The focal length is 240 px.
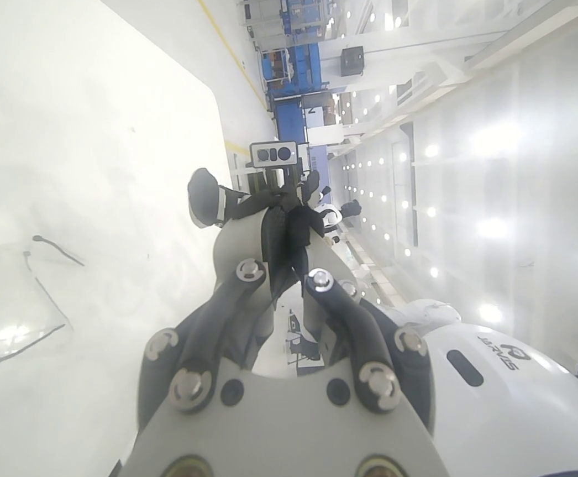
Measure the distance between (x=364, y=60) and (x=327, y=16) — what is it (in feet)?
3.39

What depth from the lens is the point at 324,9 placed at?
13.283 feet

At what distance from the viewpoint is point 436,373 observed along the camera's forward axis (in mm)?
413

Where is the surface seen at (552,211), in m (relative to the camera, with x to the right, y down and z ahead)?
(3.688, -0.398, 3.377)

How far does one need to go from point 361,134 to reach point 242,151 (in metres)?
4.58

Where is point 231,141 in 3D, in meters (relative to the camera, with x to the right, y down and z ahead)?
(-0.683, -1.165, 2.836)

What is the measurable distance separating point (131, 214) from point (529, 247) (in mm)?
5128

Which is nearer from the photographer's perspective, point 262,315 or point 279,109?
point 262,315

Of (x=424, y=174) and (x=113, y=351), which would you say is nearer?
(x=113, y=351)

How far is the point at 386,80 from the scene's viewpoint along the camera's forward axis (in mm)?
4713

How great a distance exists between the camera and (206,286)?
0.61 m

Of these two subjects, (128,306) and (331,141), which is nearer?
(128,306)

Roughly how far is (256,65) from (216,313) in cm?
550.4

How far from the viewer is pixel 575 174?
3079 millimetres

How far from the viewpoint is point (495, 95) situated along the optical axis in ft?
12.66

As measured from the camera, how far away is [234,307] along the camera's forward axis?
83 mm

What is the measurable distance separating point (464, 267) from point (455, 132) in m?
2.65

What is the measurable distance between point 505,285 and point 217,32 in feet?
18.53

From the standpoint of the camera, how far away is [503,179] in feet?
12.85

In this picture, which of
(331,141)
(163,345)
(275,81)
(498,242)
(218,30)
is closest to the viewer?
(163,345)

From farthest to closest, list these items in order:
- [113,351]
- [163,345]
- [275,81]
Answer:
[275,81], [113,351], [163,345]

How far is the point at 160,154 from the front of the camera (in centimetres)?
45.8

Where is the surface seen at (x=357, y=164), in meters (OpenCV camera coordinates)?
(1.896, -2.080, 6.647)
